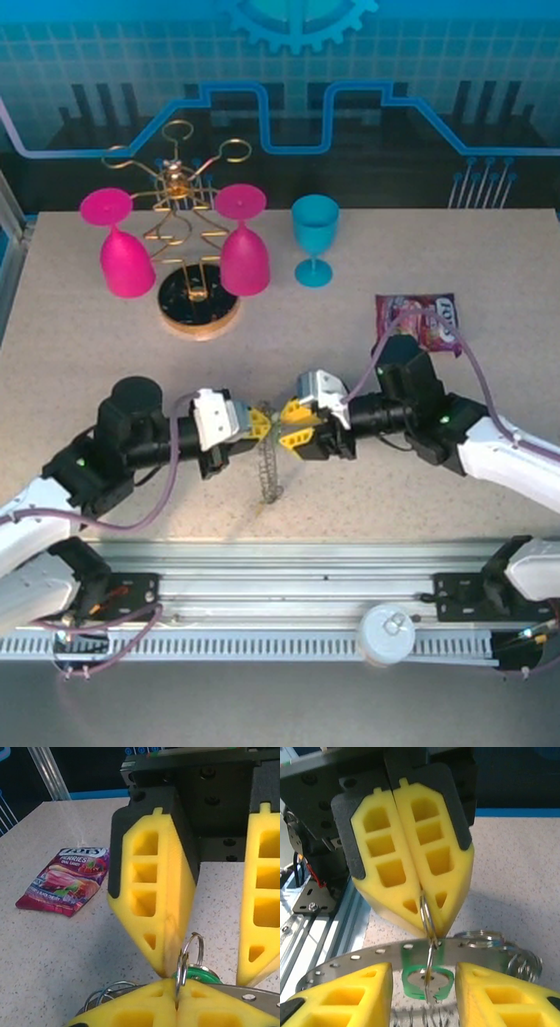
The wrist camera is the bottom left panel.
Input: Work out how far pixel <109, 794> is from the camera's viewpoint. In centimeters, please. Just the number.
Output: 81
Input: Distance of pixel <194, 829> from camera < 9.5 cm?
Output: No
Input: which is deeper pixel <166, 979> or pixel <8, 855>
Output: pixel <8, 855>
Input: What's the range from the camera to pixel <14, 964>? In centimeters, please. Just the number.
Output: 40
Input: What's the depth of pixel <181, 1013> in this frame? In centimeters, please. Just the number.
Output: 7
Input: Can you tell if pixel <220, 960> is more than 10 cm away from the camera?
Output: Yes
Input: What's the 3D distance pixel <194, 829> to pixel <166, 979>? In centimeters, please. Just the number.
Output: 8
